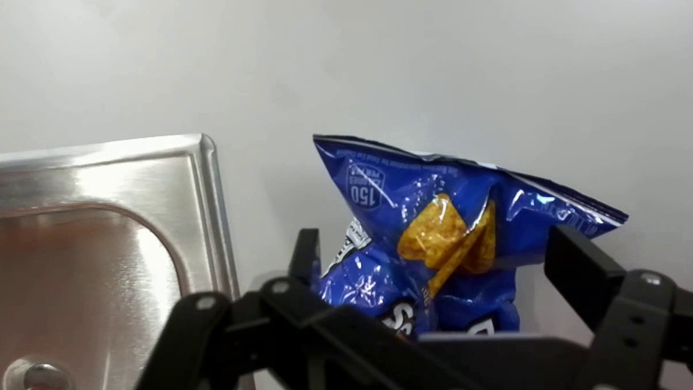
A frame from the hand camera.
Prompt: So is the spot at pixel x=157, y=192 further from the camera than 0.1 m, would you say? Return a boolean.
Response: True

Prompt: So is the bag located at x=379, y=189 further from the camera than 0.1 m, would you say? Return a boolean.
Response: True

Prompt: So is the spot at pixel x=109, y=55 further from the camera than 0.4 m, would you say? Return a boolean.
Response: False

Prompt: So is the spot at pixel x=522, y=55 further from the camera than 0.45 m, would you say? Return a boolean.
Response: False

